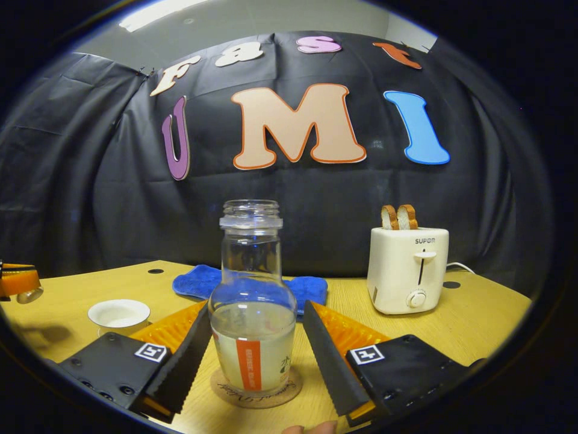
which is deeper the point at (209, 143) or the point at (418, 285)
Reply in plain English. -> The farther one is the point at (209, 143).
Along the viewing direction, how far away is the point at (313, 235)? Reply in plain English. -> I'd say 50.9 cm.
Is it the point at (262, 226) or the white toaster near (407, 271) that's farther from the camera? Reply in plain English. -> The white toaster near (407, 271) is deeper.
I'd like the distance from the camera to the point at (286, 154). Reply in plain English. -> The depth is 49.9 cm.
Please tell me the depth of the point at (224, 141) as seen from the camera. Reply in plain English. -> Approximately 52.8 cm.
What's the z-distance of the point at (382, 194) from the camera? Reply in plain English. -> 47.1 cm from the camera.
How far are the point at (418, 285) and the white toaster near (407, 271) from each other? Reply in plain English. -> About 3.8 cm apart.
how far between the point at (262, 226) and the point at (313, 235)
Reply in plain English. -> They're about 41.5 cm apart.
